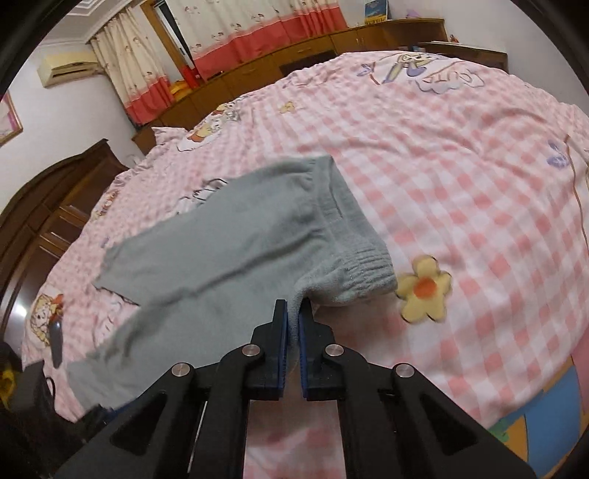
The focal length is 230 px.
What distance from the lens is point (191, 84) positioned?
1.75 meters

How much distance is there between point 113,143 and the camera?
150.7cm

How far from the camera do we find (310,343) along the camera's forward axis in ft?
0.28

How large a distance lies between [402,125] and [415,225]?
0.22 m

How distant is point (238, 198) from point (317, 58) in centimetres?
223.0

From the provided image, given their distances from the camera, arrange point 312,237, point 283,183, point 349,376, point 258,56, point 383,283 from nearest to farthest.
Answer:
point 349,376, point 383,283, point 312,237, point 283,183, point 258,56

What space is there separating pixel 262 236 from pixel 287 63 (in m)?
2.25

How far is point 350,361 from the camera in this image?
7.2 centimetres

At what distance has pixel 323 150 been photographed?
0.33m

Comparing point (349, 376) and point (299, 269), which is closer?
point (349, 376)

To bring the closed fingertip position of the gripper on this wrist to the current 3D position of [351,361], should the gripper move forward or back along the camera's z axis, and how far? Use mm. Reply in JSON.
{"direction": "back", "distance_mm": 57}

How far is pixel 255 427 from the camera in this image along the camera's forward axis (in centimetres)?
14.3

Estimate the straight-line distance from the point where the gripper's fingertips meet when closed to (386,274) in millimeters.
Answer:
59

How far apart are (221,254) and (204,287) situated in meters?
0.05

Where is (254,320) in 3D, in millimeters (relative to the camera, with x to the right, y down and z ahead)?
(-37, 66, 196)

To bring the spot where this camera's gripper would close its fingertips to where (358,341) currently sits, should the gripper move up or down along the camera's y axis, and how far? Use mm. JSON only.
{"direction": "down", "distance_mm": 32}

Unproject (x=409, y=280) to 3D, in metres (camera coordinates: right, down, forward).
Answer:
(0.085, 0.025, 0.153)

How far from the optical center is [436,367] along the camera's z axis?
11.7 centimetres

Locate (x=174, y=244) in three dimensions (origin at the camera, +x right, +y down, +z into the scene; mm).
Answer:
(-194, -6, 328)

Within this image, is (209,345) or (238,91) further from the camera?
(238,91)

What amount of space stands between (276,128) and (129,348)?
1.649ft

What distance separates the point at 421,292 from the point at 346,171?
0.612ft

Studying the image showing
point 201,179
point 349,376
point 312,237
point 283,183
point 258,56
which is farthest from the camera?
point 258,56

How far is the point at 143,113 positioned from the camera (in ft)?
5.58

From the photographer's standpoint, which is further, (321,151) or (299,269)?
(321,151)

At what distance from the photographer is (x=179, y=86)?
1662 millimetres

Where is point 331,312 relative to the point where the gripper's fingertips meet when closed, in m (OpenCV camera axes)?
(0.028, 0.015, 0.045)
